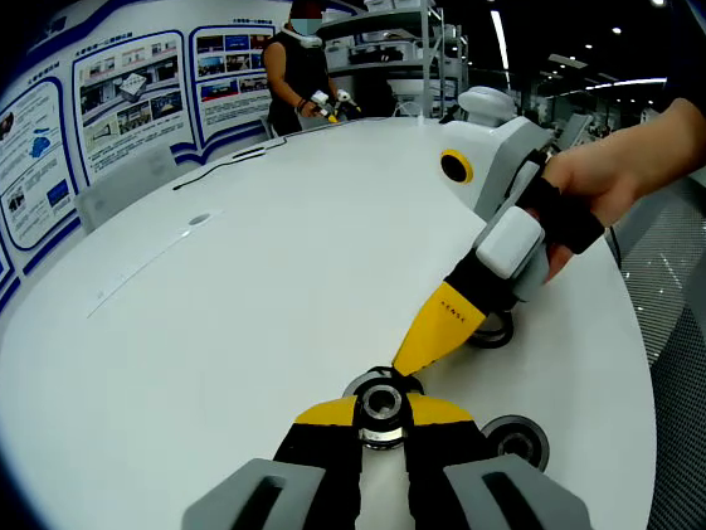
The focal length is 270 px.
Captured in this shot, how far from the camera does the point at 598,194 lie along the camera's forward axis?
10.9 cm

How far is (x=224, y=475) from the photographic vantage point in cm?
10.1

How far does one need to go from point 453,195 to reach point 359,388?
315 millimetres

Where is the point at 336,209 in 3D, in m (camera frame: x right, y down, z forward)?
(-0.022, -0.073, 0.349)

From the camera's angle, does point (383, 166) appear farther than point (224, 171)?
No

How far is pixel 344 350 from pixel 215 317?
0.389 ft

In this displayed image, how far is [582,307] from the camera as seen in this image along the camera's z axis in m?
0.163

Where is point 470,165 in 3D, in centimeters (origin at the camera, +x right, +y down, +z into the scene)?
(7.3, -6.4, 15.0)

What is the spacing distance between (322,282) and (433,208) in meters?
0.184

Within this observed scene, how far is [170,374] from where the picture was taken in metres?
0.158

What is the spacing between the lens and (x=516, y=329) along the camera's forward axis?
0.531 feet

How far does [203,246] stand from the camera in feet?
1.036

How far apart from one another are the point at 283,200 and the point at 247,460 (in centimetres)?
36.1

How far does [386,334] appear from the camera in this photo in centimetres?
17.6

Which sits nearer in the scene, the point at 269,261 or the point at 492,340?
the point at 492,340

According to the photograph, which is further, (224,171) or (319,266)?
(224,171)

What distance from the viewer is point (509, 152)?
0.123m

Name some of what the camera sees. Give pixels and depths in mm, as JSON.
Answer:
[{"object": "person", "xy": [303, 54], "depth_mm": 1098}, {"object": "wheel", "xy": [380, 400], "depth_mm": 125}]
